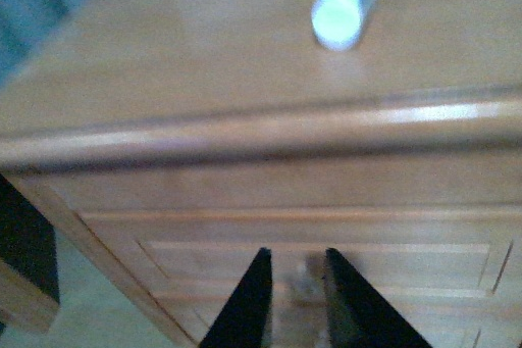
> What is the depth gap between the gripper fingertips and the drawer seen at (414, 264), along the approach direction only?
14.8 cm.
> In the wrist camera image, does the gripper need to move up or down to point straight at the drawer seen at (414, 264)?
Down.
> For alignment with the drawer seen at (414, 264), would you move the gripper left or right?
Right.
